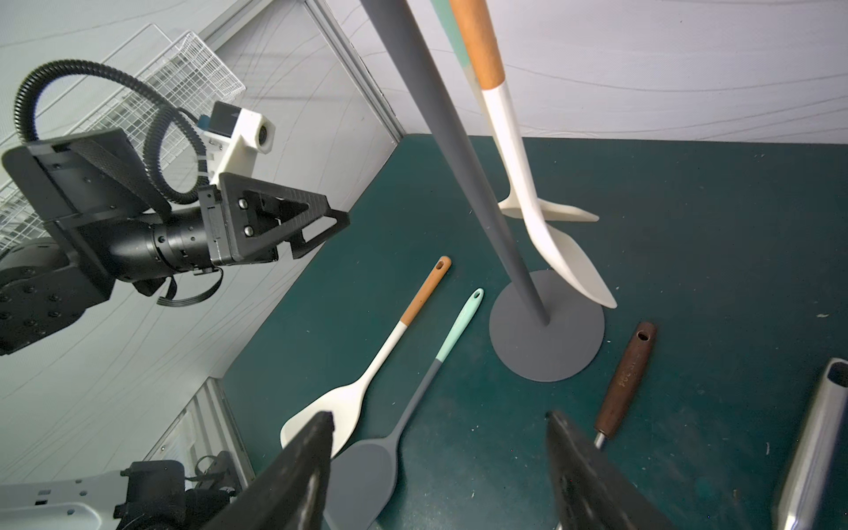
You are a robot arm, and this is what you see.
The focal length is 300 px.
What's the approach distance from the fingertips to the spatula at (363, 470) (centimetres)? about 16.4 centimetres
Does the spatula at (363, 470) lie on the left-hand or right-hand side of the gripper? left
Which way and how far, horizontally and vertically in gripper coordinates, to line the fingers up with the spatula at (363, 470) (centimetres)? left by 9.2 centimetres; down by 30.7 centimetres
